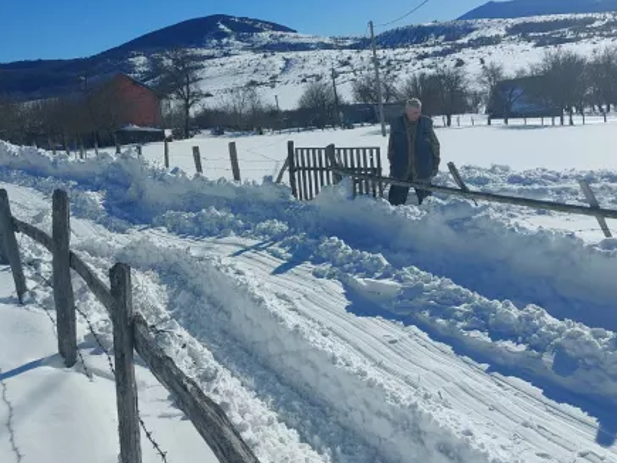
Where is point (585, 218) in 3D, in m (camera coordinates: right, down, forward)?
(4.98, -0.24, 11.15)

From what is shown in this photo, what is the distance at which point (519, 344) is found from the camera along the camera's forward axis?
18.5ft

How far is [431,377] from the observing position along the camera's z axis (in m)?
5.14

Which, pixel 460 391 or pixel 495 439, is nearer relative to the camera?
pixel 495 439

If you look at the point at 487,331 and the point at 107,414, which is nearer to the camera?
the point at 107,414

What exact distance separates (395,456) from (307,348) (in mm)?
1442

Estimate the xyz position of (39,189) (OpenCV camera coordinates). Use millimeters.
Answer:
(-8107, -1260, 18212)

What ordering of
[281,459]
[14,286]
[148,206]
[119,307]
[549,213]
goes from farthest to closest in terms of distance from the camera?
[148,206], [549,213], [14,286], [281,459], [119,307]

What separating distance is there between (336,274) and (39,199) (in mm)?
11469

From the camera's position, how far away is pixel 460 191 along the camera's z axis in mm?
8774

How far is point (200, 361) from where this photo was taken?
18.2 feet

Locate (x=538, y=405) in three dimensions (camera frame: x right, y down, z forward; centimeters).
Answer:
(175, 132, 471)

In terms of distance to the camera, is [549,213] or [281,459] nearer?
[281,459]

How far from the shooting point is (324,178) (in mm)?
13458

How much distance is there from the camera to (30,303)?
6650 mm

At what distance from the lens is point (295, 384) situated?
521 cm

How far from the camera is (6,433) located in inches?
154

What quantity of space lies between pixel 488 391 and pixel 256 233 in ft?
19.4

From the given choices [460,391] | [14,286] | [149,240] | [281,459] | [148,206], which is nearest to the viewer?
[281,459]

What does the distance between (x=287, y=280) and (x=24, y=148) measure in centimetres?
2305

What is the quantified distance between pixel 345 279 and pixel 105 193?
10.0 m

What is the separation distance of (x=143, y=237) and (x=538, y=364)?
6.23 metres

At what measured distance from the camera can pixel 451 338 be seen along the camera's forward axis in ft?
19.3
